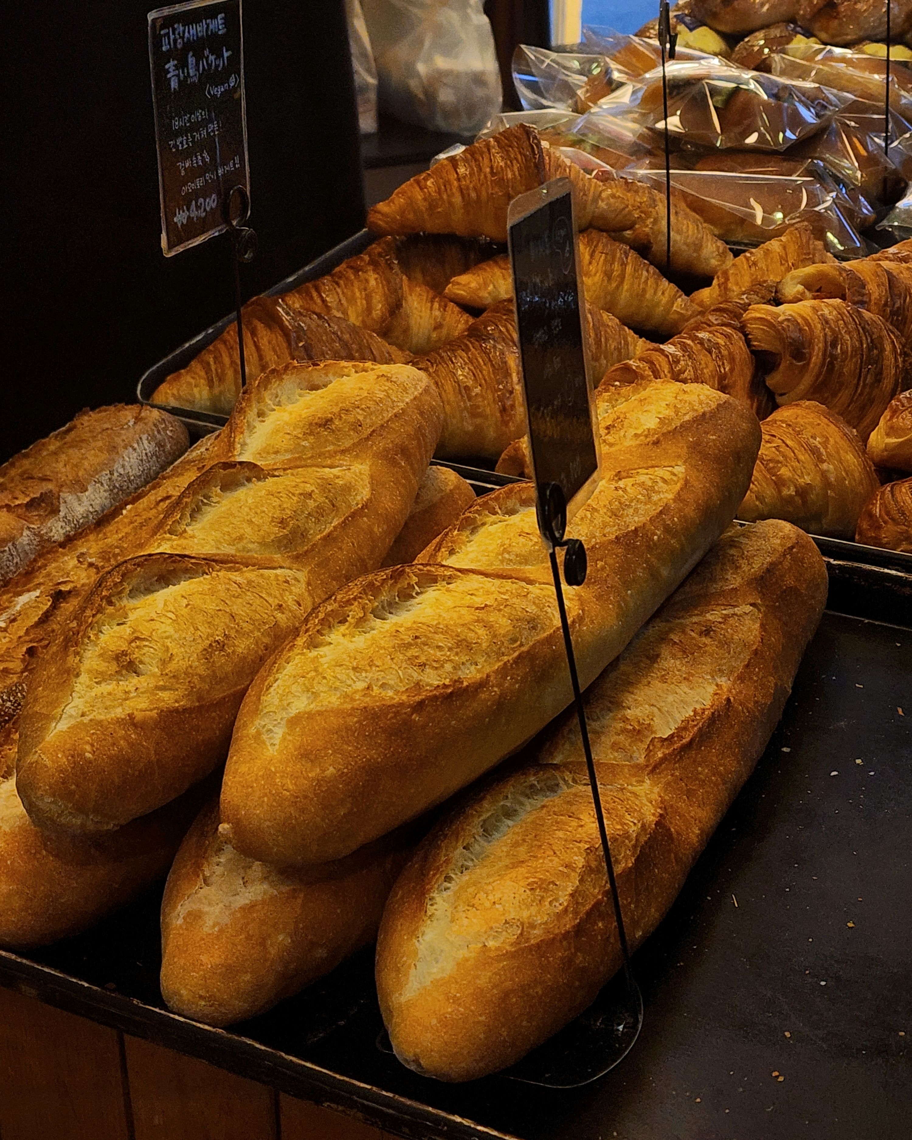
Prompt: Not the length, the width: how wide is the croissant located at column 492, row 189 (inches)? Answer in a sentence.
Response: A gripper closing on the croissant located at column 492, row 189 needs an opening of about 2.6 inches.

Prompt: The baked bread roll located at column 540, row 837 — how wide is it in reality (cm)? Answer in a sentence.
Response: A grasp on the baked bread roll located at column 540, row 837 requires a jaw opening of about 7.9 centimeters.

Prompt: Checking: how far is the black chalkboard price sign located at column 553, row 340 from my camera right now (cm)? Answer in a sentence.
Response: The black chalkboard price sign located at column 553, row 340 lies at roughly 70.1 centimeters from the camera.

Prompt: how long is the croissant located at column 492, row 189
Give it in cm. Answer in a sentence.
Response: At full length, the croissant located at column 492, row 189 measures close to 16.3 centimeters.

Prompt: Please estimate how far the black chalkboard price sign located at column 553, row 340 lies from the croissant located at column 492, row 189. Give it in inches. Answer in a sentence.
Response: In the real scene, the black chalkboard price sign located at column 553, row 340 and the croissant located at column 492, row 189 are separated by 20.8 inches, point to point.

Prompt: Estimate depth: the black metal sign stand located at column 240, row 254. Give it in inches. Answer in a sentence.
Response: The camera sees the black metal sign stand located at column 240, row 254 at a depth of 38.8 inches.

